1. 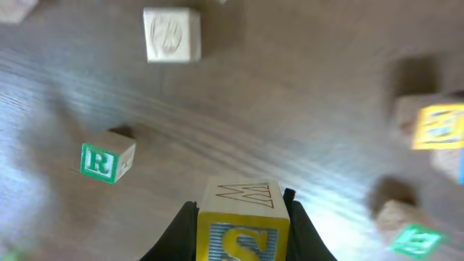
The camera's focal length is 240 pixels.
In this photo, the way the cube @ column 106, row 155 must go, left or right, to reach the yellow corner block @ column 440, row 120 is right.
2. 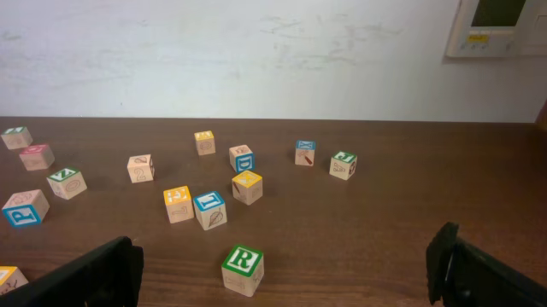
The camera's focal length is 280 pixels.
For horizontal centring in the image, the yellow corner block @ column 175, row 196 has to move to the right.
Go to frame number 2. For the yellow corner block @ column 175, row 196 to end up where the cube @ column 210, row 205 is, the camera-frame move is 0.045 m right, 0.009 m down and 0.014 m back.
